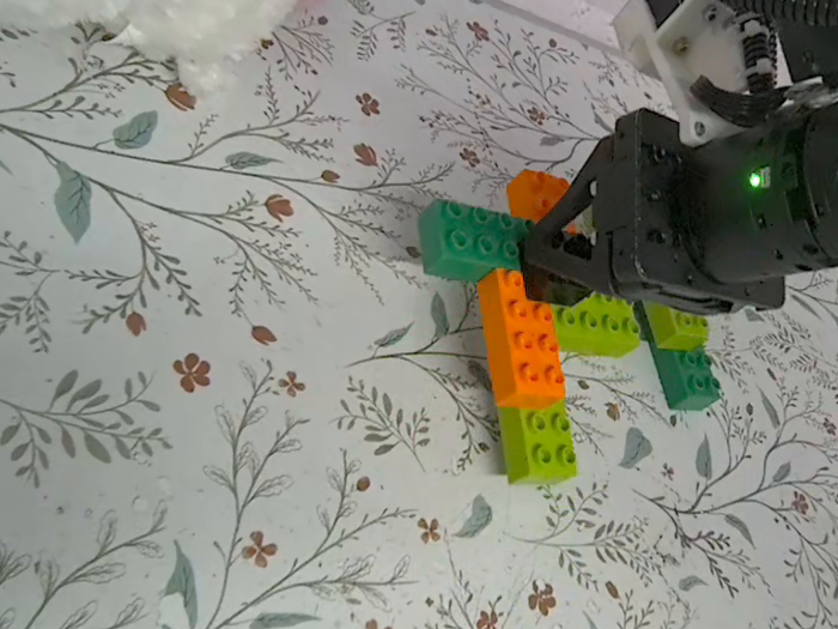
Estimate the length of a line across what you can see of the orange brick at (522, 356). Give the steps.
Physical size: about 6.7 cm
Endpoints: (509, 270), (531, 407)
Apparent size = sqrt((531 - 509)^2 + (407 - 270)^2) = 139 px
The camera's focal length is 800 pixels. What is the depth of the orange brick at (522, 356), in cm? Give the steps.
Distance from the camera = focal length * physical size / apparent size = 800 * 6.7 / 139 = 38.6 cm
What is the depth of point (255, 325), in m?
0.385
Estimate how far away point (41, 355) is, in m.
0.325
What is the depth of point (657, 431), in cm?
51.1
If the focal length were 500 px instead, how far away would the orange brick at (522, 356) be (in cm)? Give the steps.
Distance from the camera = focal length * physical size / apparent size = 500 * 6.7 / 139 = 24.1 cm
